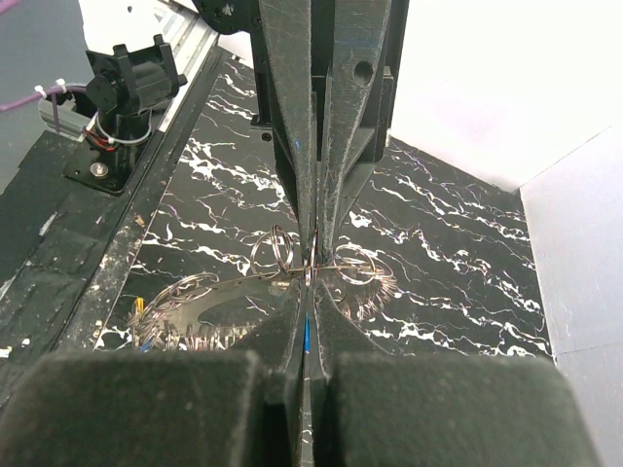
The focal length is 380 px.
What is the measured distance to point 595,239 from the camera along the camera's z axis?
0.686 meters

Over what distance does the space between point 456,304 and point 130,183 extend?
52.5 cm

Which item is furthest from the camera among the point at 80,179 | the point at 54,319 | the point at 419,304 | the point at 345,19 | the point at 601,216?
the point at 601,216

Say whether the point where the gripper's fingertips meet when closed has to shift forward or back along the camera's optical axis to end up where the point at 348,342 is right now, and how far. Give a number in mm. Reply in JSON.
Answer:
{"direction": "back", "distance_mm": 65}

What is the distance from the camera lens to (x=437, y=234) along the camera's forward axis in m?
0.689

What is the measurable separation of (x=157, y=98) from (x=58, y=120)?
6.17 inches

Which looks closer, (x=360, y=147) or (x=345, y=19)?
(x=345, y=19)

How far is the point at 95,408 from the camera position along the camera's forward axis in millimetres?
30

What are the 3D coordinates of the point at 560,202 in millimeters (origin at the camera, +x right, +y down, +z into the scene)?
(512, -71, 780)

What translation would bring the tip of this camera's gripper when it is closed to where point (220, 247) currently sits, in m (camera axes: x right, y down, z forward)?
(-0.118, -0.006, 0.349)

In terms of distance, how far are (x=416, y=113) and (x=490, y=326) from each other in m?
0.429

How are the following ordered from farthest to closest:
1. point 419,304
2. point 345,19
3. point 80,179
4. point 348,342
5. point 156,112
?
point 419,304 → point 156,112 → point 80,179 → point 345,19 → point 348,342

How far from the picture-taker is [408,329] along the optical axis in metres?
0.566

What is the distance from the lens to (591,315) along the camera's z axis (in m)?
0.645

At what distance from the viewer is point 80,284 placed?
414 millimetres

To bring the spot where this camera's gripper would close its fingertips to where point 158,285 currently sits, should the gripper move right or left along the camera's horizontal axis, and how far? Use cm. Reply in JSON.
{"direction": "left", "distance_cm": 17.8}

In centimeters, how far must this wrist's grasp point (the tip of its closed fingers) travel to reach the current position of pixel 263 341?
6.5

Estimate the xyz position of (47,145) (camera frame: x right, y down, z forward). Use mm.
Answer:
(-325, -113, 463)

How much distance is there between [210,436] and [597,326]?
783mm

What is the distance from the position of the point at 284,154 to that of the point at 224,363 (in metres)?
0.161

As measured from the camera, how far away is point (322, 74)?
0.572 ft

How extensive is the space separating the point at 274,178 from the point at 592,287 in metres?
0.580

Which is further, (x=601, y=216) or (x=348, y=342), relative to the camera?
(x=601, y=216)

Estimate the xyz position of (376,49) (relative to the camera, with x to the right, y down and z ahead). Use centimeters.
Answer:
(2.6, -7.5, 15.2)

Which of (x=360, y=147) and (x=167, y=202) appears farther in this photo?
(x=167, y=202)

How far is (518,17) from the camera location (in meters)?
0.598

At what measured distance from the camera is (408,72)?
69.7 cm
